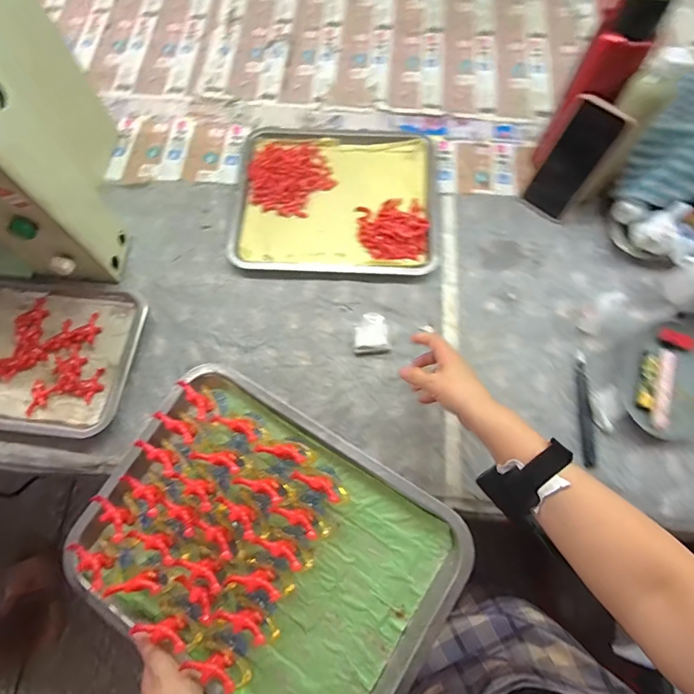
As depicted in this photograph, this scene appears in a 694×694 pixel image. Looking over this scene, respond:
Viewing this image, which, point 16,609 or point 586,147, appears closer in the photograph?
point 586,147

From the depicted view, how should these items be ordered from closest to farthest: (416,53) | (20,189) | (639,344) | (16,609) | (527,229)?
(20,189), (639,344), (527,229), (416,53), (16,609)

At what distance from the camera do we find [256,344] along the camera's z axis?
595 millimetres

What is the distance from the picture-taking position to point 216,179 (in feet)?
2.259

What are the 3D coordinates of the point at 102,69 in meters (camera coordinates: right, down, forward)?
(-0.441, -0.500, 0.778)

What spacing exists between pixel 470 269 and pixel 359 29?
533mm

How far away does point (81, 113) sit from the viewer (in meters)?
0.621

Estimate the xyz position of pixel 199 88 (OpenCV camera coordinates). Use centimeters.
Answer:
(-25.9, -45.5, 75.7)

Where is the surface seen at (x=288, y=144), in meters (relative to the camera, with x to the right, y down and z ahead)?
(-0.094, -0.328, 0.699)

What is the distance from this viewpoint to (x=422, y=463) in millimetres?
540

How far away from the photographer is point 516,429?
398mm

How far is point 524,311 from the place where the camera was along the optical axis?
1.997 ft

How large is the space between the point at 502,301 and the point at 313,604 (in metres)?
0.452

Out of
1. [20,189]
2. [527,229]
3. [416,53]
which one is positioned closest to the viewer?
[20,189]

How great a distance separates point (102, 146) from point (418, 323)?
0.568 metres

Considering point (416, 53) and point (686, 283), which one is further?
point (416, 53)

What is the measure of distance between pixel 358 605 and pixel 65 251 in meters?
0.545

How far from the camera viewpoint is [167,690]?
1.222 ft

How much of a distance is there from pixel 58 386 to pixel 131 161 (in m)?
0.385

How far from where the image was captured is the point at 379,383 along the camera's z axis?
0.574 meters

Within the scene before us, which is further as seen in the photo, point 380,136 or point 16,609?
point 16,609

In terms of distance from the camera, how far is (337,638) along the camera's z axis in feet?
1.330

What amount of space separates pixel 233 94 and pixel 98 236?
0.365 metres
